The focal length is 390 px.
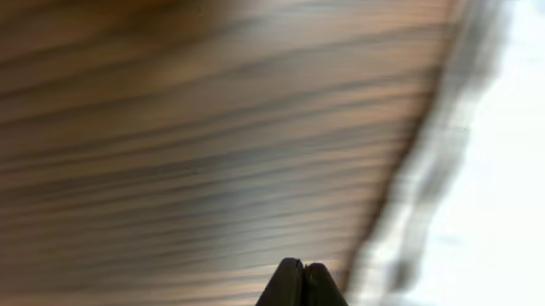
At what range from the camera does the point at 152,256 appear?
0.511ft

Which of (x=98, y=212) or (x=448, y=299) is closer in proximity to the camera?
(x=98, y=212)

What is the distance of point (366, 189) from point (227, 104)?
6.5cm

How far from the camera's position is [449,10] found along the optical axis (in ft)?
0.42

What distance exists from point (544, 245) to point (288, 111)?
0.454 ft

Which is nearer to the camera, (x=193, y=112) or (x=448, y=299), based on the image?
(x=193, y=112)

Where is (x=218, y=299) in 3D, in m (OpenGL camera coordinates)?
(-0.023, -0.062, -0.170)

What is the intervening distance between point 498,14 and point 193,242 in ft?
0.46

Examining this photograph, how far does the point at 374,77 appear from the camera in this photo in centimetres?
13.5

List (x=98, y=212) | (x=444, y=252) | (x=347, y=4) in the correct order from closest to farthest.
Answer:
(x=347, y=4)
(x=98, y=212)
(x=444, y=252)

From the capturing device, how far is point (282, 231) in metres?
0.16

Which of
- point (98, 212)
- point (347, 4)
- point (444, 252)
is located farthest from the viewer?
point (444, 252)

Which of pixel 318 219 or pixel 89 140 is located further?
pixel 318 219

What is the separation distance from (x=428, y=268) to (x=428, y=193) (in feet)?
0.12

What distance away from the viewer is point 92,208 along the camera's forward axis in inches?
5.65

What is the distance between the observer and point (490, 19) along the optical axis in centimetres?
12.9

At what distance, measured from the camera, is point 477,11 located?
0.13 metres

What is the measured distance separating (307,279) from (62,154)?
96 millimetres

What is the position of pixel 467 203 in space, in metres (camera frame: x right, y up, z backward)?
(0.083, -0.022, -0.158)

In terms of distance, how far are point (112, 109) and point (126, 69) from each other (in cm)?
1.4

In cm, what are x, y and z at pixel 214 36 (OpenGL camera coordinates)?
(-1.8, 3.7, -12.3)

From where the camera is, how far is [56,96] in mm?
125

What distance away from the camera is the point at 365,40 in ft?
0.42
